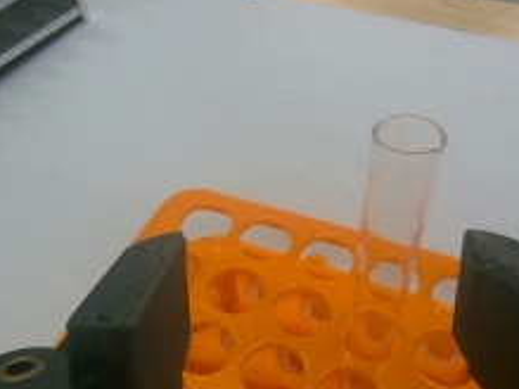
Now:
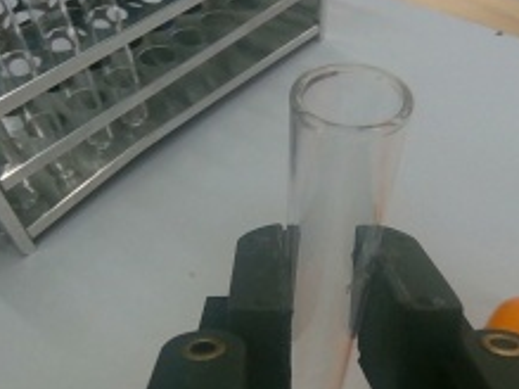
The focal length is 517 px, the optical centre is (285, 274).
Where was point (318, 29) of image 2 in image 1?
[80, 11]
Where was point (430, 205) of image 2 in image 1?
[173, 146]
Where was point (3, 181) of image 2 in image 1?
out of view
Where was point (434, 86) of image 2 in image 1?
[190, 46]
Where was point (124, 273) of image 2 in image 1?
out of view
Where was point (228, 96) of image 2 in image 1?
out of view
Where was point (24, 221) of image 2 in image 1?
out of view
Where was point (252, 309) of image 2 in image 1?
on the gripper
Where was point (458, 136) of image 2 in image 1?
[206, 85]
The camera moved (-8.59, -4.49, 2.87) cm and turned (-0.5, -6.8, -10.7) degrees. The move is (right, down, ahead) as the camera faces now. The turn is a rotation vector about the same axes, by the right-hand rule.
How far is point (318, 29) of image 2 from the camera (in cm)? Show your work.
In image 1: (80, 11)
Lens distortion: small
Without the rotation = (80, 11) rotated by (0.5, 6.8, 10.7) degrees = (197, -13)
Disparity in x = 197 − 318 = -121 px
Pixels from centre = 197 − 285 = -88 px
Depth = (focal length × move right − pixels from centre × move ahead) ÷ disparity = (517 × (-8.59) − (-88) × 2.87) ÷ (-121) = (-4441.03 − (-252.56)) ÷ (-121) = -4188.47 ÷ (-121) = 34.6 cm
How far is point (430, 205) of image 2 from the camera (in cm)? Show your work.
In image 1: (173, 146)
Lens distortion: small
Without the rotation = (173, 146) rotated by (0.5, 6.8, 10.7) degrees = (261, 131)
Disparity in x = 261 − 430 = -169 px
Pixels from centre = 261 − 285 = -24 px
Depth = (focal length × move right − pixels from centre × move ahead) ÷ disparity = (517 × (-8.59) − (-24) × 2.87) ÷ (-169) = (-4441.03 − (-68.88)) ÷ (-169) = -4372.15 ÷ (-169) = 25.9 cm
